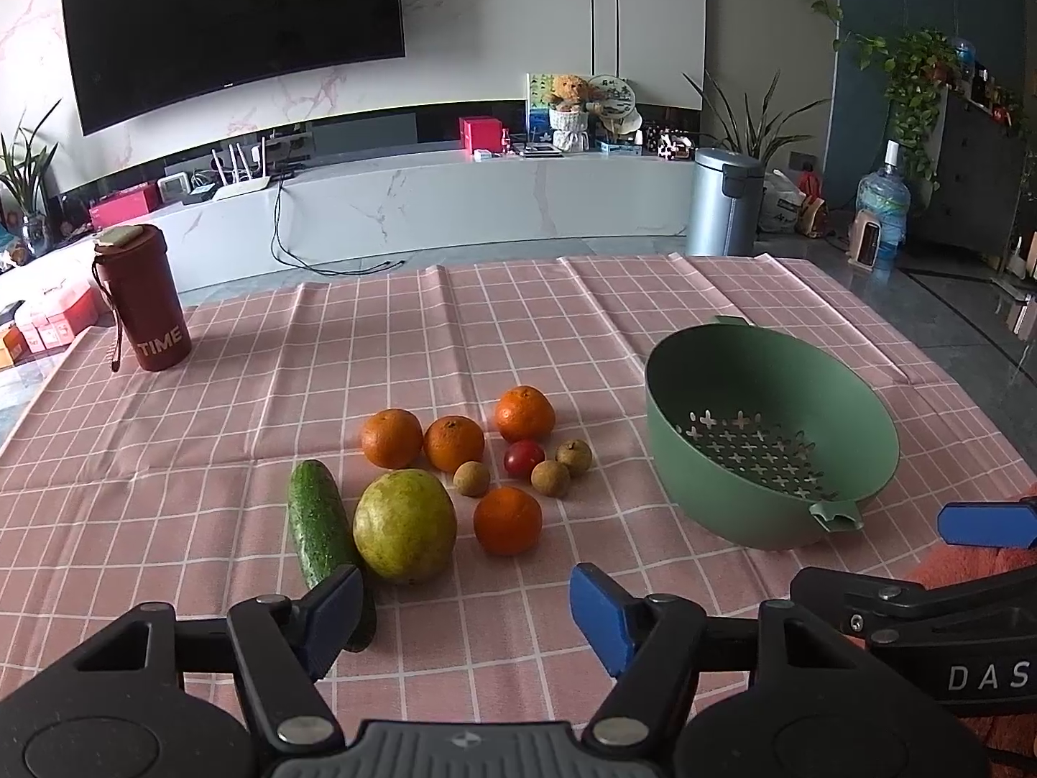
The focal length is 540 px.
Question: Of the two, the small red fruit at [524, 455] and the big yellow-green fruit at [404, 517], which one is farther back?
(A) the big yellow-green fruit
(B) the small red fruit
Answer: B

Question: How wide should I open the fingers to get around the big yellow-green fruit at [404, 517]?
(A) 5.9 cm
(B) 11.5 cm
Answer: A

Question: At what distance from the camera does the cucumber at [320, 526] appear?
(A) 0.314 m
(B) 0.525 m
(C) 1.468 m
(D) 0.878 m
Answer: A

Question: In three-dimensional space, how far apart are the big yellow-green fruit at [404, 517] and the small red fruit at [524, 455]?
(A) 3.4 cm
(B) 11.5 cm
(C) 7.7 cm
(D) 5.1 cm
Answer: B

